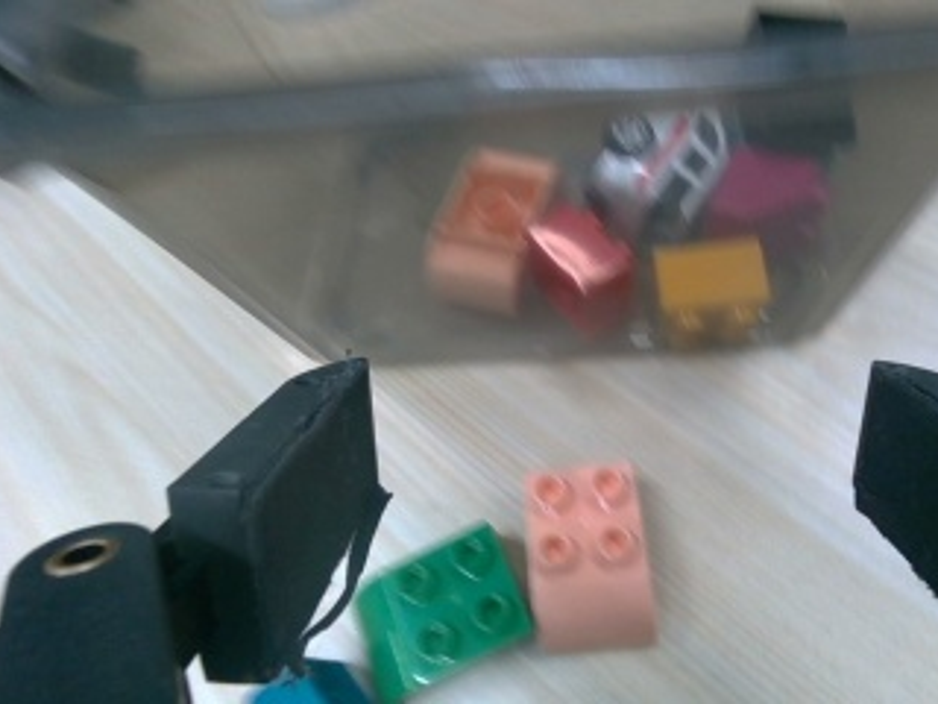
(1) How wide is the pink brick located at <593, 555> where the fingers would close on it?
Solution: 0.031 m wide.
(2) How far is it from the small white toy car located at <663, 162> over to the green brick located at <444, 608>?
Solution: Roughly 0.124 m.
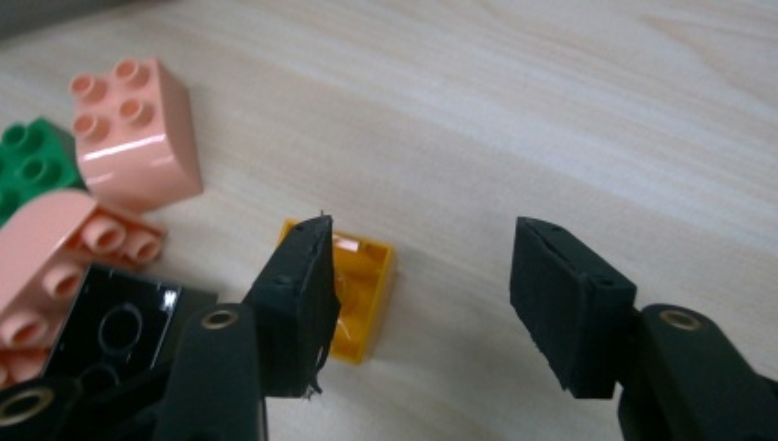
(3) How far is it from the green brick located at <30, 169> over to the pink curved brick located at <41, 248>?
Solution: Roughly 0.037 m.
